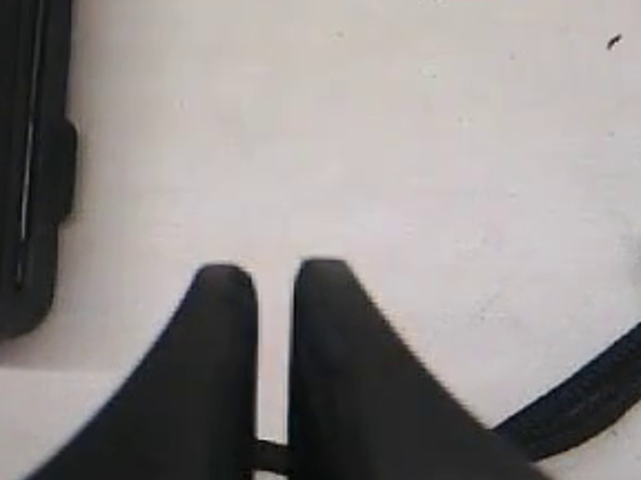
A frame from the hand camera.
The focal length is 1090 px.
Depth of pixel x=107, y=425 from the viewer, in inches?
Somewhere near 3.3 in.
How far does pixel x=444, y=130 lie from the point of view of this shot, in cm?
29.8 cm or so.
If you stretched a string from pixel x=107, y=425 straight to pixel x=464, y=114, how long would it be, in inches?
About 8.9 in, straight-line.
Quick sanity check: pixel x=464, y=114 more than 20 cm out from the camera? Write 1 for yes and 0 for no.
1
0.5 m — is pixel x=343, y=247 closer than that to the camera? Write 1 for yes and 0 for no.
1
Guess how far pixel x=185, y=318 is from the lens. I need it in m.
Approximately 0.102 m.
